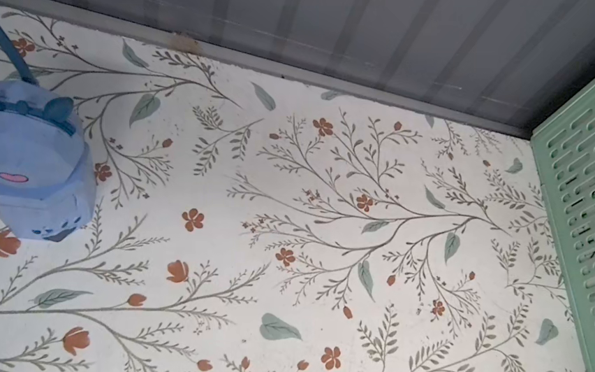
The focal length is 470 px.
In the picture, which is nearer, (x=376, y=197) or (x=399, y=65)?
(x=376, y=197)

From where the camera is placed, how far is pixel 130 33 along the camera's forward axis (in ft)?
1.361

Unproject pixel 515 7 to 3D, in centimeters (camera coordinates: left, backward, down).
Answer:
(-18.8, -40.5, -14.1)

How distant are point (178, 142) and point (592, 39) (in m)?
0.379

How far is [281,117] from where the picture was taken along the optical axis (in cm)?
41.9

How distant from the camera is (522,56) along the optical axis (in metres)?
0.450

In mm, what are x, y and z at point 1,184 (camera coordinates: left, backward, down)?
(154, -265, 2)

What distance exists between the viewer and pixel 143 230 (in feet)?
1.117

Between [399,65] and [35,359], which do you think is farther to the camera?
[399,65]

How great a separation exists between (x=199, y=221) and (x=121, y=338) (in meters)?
0.093

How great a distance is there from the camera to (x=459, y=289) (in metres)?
0.393

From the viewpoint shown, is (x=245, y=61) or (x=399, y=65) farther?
(x=399, y=65)

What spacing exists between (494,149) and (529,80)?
0.236 ft

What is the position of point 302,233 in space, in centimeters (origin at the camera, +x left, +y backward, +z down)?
(-0.5, -37.4, 3.7)

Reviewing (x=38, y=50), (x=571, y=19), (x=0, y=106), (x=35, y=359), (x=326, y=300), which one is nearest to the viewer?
(x=0, y=106)

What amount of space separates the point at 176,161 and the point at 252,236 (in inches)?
3.09

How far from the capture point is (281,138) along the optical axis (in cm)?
40.9

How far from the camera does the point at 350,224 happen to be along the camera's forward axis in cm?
39.1

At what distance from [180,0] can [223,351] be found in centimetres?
27.6

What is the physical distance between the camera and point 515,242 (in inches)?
17.09

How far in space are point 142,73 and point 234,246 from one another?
0.152 meters

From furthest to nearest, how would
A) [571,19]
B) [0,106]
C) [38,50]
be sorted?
1. [571,19]
2. [38,50]
3. [0,106]

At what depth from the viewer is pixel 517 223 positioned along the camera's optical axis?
445 mm
